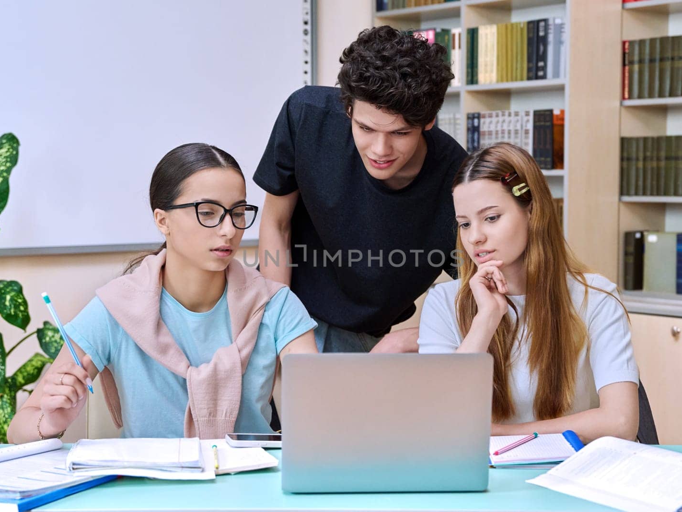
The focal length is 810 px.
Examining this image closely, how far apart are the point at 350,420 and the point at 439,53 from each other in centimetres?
95

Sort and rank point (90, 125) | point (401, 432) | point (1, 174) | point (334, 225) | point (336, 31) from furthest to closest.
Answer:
point (336, 31) → point (90, 125) → point (1, 174) → point (334, 225) → point (401, 432)

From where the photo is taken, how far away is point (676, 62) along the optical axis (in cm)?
320

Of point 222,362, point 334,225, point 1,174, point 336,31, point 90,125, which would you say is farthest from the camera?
point 336,31

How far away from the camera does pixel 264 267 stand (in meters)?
2.03

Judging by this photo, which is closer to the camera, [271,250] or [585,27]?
[271,250]

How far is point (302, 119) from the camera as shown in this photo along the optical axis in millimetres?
1995

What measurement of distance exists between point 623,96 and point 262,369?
235 centimetres

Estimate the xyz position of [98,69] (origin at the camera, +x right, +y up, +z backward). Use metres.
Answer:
(-0.89, 0.68, -2.98)

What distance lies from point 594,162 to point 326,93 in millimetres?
1704

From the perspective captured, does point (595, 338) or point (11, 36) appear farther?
point (11, 36)

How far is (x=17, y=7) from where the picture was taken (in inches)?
109

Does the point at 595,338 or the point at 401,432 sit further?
the point at 595,338

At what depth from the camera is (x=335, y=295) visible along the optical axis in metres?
2.12

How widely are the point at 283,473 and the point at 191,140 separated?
237cm

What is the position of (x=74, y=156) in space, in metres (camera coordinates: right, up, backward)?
(-0.96, 0.36, -2.92)

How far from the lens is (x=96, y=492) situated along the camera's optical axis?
1126 mm

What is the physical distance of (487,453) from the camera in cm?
111

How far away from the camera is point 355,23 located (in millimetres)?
3872

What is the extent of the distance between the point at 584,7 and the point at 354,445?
266cm

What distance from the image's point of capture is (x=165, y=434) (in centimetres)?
162

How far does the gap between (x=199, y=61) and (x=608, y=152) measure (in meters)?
1.73

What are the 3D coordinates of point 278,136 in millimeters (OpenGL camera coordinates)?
(-156, 300, -2028)
